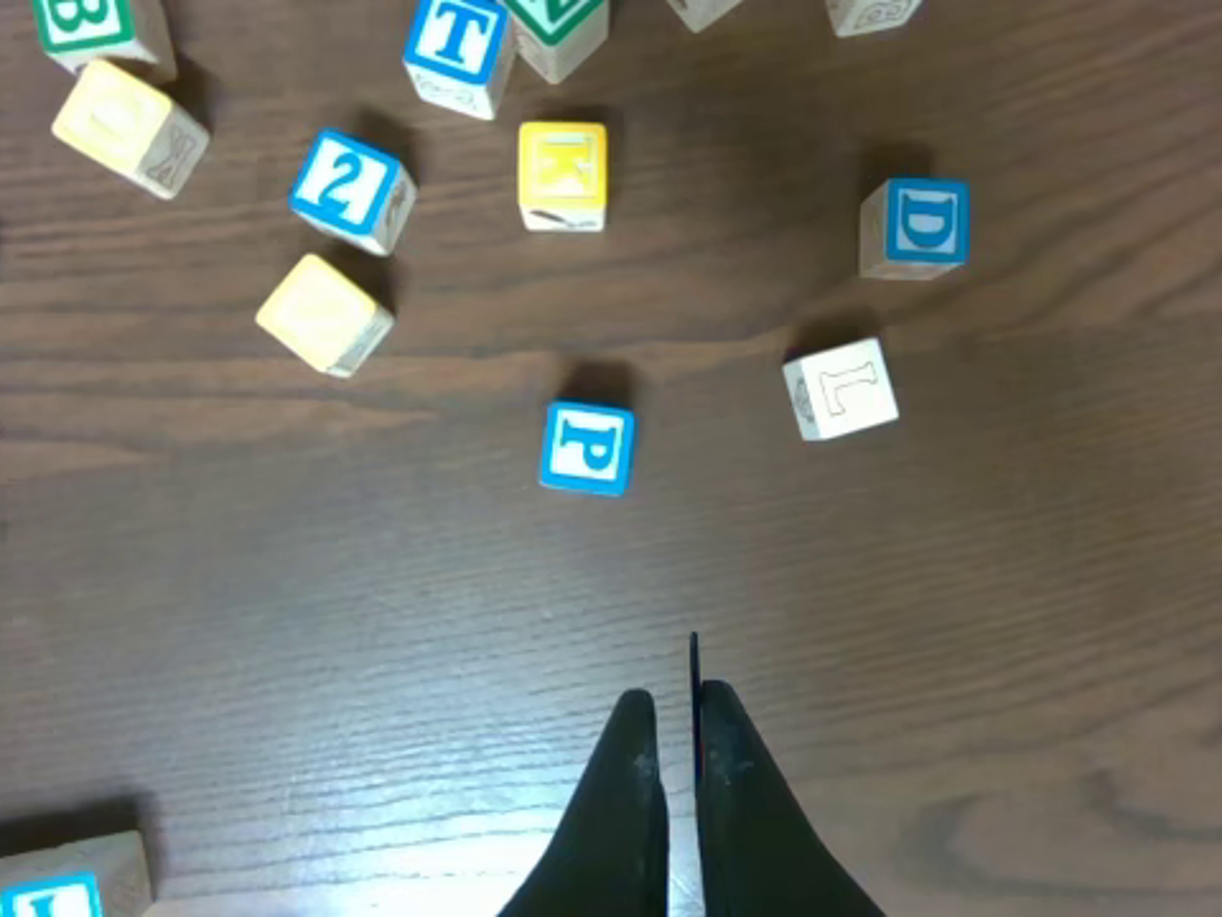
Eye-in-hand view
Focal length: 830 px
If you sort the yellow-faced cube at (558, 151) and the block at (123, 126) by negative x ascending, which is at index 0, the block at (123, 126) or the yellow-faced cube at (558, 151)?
The yellow-faced cube
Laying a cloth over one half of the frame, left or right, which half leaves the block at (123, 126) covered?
Left
